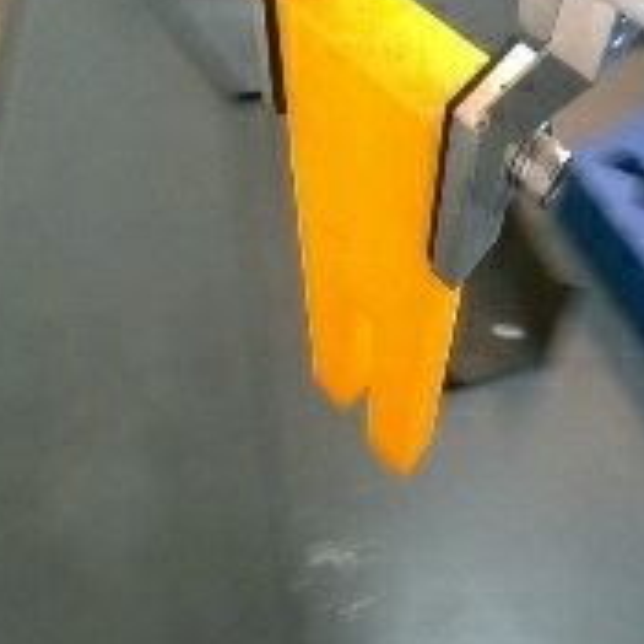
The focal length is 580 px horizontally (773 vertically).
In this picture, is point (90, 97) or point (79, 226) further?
point (90, 97)

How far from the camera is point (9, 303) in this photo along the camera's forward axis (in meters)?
0.322

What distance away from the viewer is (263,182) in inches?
21.32

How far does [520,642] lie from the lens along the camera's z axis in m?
0.362

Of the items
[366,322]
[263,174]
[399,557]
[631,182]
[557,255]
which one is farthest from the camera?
[263,174]

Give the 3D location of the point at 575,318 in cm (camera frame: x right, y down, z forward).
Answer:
(20.9, -0.2, 46.3)

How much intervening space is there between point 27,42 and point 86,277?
6.17 inches

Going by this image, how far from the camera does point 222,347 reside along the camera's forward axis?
0.424 m

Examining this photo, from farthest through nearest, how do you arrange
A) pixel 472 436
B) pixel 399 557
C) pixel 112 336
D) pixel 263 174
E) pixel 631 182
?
pixel 263 174
pixel 631 182
pixel 472 436
pixel 399 557
pixel 112 336

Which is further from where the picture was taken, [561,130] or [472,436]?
[561,130]

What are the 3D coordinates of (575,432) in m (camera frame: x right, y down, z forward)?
(0.188, 0.061, 0.420)

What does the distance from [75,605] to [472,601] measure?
0.235 meters

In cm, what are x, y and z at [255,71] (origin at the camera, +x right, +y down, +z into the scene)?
(-6.8, -19.5, 58.6)

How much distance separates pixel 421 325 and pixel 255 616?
234mm

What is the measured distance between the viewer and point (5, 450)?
0.949ft

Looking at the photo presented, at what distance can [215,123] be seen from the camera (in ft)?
1.802

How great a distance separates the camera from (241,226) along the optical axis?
0.509m

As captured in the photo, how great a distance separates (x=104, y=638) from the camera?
0.934 ft

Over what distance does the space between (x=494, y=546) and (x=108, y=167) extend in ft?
1.109

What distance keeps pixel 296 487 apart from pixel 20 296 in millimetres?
199

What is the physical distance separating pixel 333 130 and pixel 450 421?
0.313 metres

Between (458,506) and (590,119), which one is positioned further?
(590,119)

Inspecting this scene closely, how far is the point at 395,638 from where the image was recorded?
367 mm
